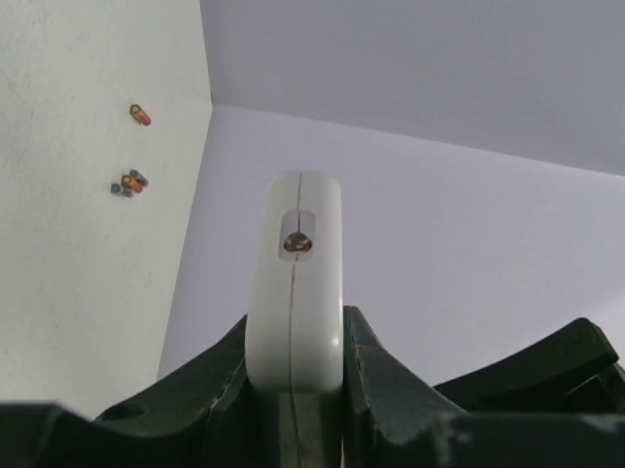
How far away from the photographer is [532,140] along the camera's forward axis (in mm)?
991

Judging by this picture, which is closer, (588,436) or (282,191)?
(588,436)

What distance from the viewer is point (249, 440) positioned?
80 mm

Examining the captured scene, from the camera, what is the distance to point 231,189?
0.970 metres

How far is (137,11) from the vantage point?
486 millimetres

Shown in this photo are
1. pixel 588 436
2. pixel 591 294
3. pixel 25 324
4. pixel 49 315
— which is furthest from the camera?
pixel 591 294

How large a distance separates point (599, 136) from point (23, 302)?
0.967 meters

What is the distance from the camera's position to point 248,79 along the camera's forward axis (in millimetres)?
948

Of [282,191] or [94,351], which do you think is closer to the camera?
[282,191]

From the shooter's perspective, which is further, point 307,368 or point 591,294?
point 591,294

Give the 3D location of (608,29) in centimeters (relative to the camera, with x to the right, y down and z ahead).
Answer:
(41.4, -28.6, 72.1)

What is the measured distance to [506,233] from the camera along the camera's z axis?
999 mm

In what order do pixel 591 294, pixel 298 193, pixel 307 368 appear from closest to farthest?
pixel 307 368 → pixel 298 193 → pixel 591 294

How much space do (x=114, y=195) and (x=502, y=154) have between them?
80.6cm

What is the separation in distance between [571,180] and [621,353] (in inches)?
13.95

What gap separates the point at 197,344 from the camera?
2.837 feet

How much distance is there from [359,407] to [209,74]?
950 millimetres

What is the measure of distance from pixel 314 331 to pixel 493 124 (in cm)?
96.4

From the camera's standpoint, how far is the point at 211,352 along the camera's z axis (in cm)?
10.2

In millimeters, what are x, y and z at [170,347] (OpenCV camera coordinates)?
(-234, 187, 857)

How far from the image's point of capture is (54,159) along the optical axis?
36.0cm

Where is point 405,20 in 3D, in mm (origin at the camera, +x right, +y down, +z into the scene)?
(135, -308, 757)

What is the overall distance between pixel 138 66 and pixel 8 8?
9.26 inches
